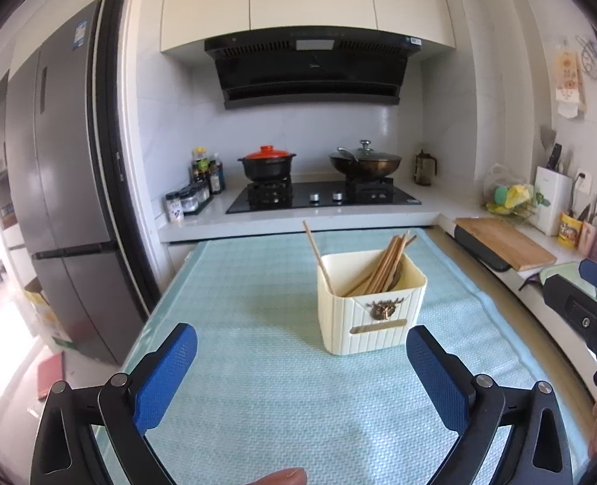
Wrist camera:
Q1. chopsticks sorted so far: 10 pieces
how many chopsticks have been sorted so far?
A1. 10 pieces

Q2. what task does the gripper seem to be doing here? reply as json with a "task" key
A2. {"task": "putting chopsticks into or taking them out of a holder"}

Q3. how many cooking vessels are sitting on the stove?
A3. two

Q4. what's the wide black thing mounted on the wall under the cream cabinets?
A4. it's a range hood.

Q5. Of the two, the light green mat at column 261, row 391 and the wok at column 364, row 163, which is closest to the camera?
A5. The light green mat

